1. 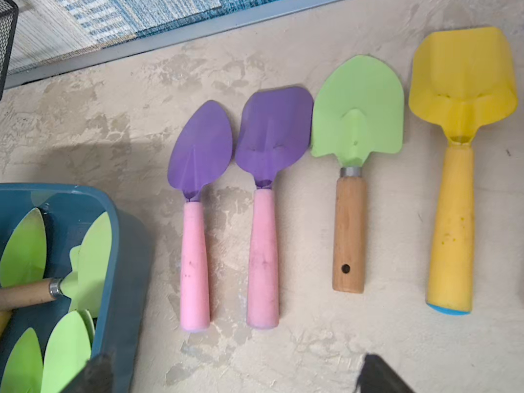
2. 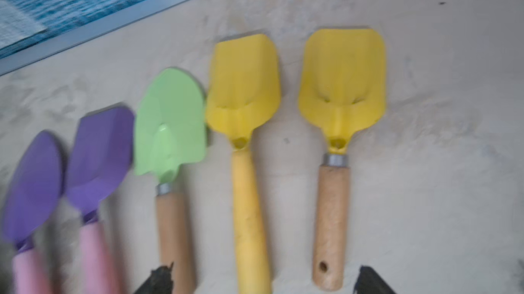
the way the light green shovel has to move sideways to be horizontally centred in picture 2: right.
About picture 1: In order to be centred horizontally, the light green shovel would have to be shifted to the left.
